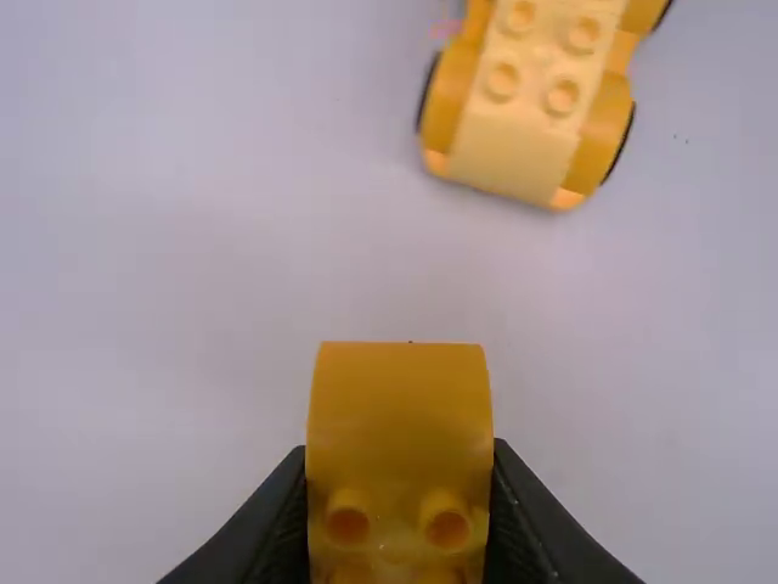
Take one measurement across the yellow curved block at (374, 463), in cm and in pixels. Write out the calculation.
True size ≈ 3.2 cm
Endpoints: (306, 463), (492, 463)
Size in pixels = 492 − 306 = 186 px
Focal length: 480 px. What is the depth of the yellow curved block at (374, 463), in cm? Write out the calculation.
Distance from the camera = focal length × true size / size in pixels = 480 × 3.2 / 186 = 8.3 cm
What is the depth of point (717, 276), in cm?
15.4
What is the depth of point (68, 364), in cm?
18.7
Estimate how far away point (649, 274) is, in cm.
15.7
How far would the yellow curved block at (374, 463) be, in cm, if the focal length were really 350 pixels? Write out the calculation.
Distance from the camera = focal length × true size / size in pixels = 350 × 3.2 / 186 = 6.0 cm
